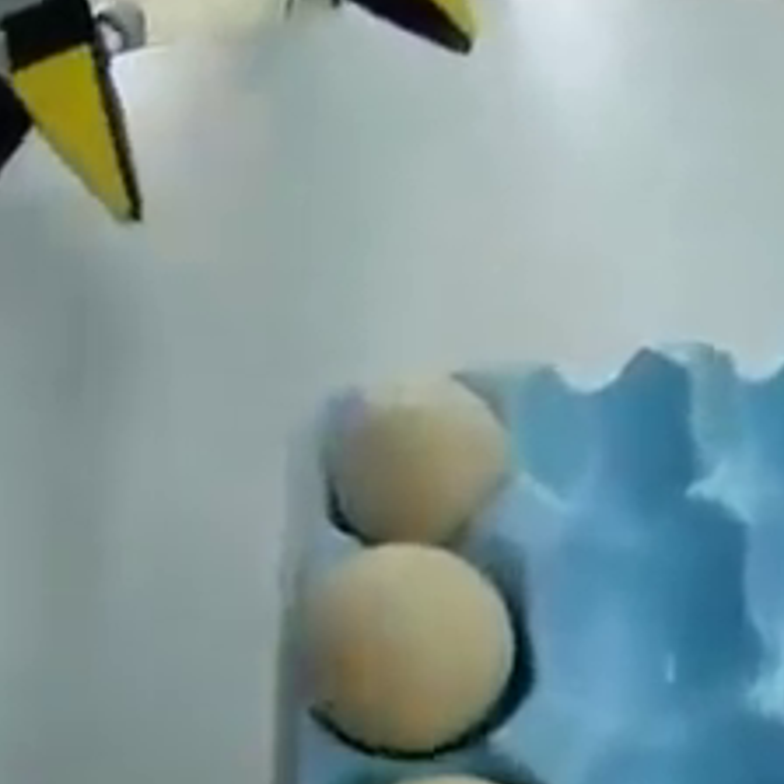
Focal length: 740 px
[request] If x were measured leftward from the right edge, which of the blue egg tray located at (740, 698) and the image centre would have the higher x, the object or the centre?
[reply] the centre
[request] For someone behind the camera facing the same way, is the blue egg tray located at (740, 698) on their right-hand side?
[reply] yes
